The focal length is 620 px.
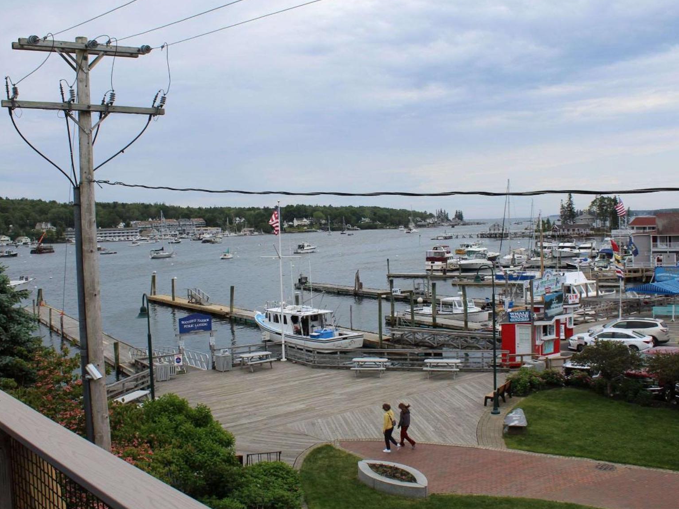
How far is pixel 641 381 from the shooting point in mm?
18219

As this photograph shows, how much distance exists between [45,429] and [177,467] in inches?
293

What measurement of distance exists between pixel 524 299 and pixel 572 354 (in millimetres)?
23550

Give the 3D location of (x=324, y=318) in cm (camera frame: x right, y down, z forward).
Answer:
(-80, 341, 3293)

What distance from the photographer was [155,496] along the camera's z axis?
1.74m

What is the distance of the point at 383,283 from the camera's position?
255 feet

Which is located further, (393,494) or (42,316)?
(42,316)

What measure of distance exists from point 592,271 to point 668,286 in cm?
3099

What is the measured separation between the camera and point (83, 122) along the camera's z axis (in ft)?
28.7

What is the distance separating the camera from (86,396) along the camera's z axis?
8.75 m

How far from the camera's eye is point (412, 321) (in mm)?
41465

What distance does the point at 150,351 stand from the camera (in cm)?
1745

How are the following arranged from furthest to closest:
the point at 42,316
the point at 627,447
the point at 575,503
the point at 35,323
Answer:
the point at 42,316 → the point at 35,323 → the point at 627,447 → the point at 575,503

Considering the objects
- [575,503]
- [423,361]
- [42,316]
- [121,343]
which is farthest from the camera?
[42,316]

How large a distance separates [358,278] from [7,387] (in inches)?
2188

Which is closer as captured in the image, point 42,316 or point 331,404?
point 331,404

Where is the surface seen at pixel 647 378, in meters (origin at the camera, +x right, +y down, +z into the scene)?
(9.02, 3.63, 18.29)

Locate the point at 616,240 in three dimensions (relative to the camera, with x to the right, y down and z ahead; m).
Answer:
(31.83, -1.57, 71.52)

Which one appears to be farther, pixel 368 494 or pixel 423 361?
pixel 423 361

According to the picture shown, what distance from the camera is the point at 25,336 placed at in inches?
664

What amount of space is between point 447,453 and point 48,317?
44934 millimetres

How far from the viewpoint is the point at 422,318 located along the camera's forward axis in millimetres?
44087

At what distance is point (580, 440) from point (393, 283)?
62344mm
